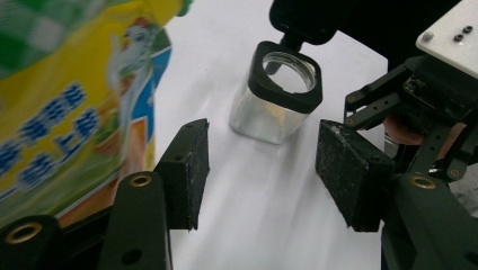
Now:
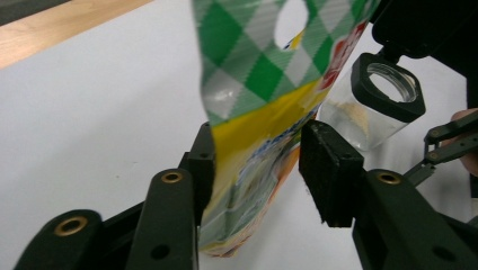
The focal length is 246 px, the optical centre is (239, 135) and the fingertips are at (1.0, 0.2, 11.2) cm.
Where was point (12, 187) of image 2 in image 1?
out of view
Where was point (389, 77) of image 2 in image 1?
[293, 65]
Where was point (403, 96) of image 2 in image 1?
[306, 84]
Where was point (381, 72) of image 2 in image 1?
[285, 61]
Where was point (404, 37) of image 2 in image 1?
[302, 23]
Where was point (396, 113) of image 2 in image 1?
[293, 104]
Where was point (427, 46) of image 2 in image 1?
[325, 31]
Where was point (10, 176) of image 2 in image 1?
out of view
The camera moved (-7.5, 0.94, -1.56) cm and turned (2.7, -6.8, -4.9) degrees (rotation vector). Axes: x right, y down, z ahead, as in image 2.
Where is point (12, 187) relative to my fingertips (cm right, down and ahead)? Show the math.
Same point in image 1: out of view, so can't triangulate
Depth by eye: about 18.6 cm
Right of the camera: about -17.3 cm
Down from the camera: about 4.0 cm
Offset = (right, down, depth) - fingertips = (-17.3, 4.0, 18.6) - (1.0, 0.2, 11.2) = (-18.3, 3.8, 7.4) cm
Between the fingers? no
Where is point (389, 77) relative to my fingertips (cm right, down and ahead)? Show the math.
Same point in image 1: (293, 65)
Lens distortion: small
With the camera's turn undone = (293, 65) rotated by (-2.7, 6.8, 4.9) degrees = (329, 81)
Disparity in x = 329 - 389 = -60 px
Pixels from centre = 329 - 239 = 90 px
Depth = (focal length * move right - pixels from centre * move ahead) / disparity = (246 * (-7.5) - 90 * (-1.56)) / (-60) = (-1845 - (-140.4)) / (-60) = -1704.6 / (-60) = 28.4 cm
Right of the camera: about 17.6 cm
Down from the camera: about -6.8 cm
Offset = (right, down, depth) - fingertips = (17.6, -6.8, 28.4) - (1.0, 0.2, 11.2) = (16.6, -7.0, 17.2) cm
Between the fingers? no
